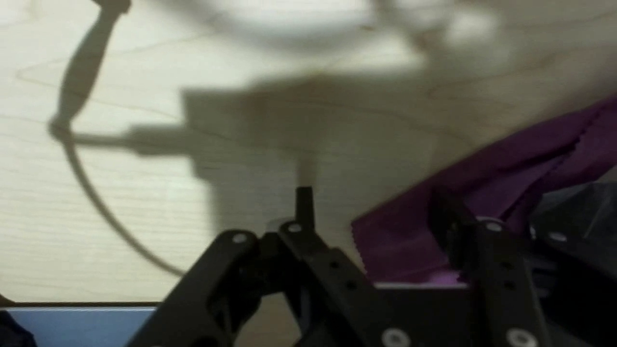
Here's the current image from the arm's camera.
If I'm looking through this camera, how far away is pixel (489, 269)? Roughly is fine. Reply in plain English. Seen from the camera, pixel (489, 269) lies at a depth of 9 cm.
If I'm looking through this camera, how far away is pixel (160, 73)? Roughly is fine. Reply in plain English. Seen from the camera, pixel (160, 73) lies at a depth of 15 cm.
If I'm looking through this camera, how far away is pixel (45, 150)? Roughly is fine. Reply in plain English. Seen from the camera, pixel (45, 150) lies at a depth of 16 cm.
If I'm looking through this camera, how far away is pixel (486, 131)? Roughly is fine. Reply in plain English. Seen from the camera, pixel (486, 131) lies at a depth of 16 cm.
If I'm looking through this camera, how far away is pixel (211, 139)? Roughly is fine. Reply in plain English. Seen from the camera, pixel (211, 139) lies at a depth of 16 cm.
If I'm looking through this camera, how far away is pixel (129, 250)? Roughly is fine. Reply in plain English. Seen from the camera, pixel (129, 250) lies at a depth of 19 cm.
